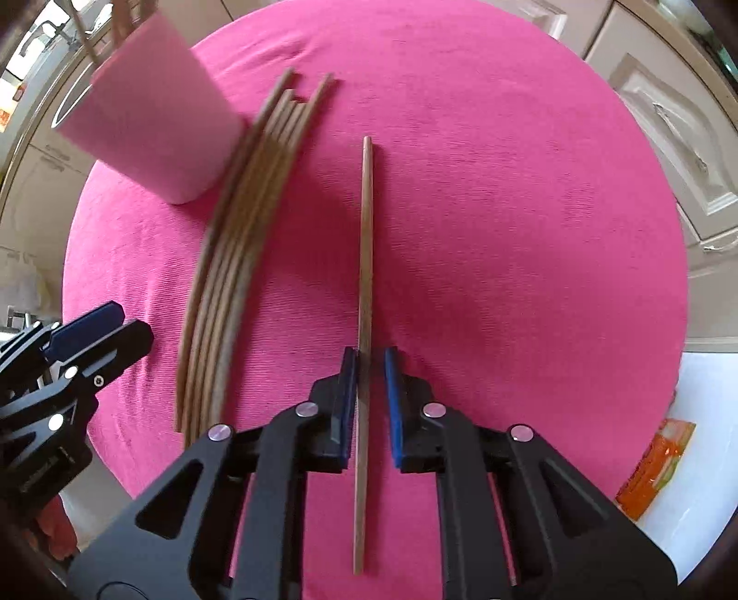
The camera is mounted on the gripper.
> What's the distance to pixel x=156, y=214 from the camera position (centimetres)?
About 15.2 centimeters.
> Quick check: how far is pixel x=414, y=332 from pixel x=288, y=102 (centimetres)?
roughly 15.4 centimeters
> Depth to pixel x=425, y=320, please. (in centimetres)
I'd say 12.6 centimeters.
